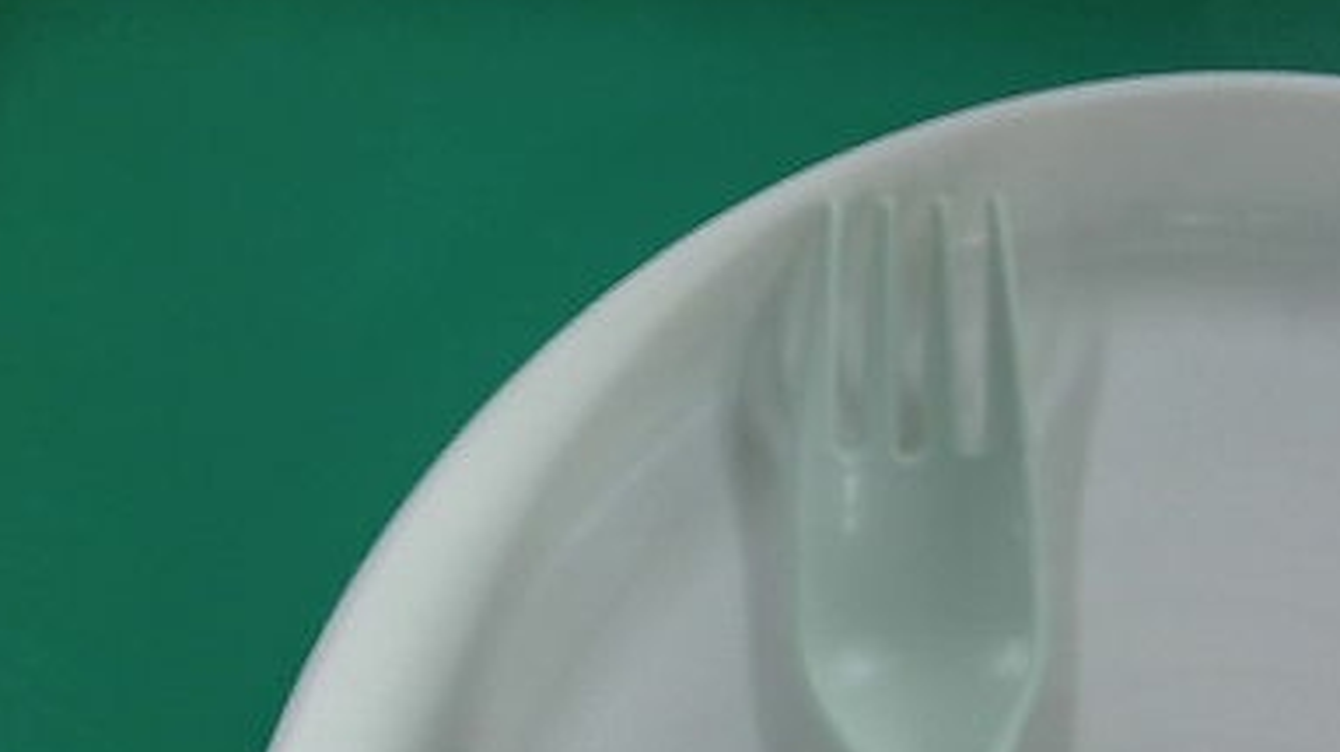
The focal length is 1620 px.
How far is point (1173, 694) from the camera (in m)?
0.161
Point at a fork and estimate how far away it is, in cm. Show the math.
Position in the image: (918, 529)
Endpoints: (828, 728), (1023, 718)
Apparent size = sqrt((1023 - 828)**2 + (728 - 718)**2) = 195 px
True size ~ 1.9 cm
Depth = focal length * true size / apparent size = 1620 * 1.9 / 195 = 15.8 cm
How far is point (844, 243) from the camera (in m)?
0.154
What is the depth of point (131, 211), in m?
0.167
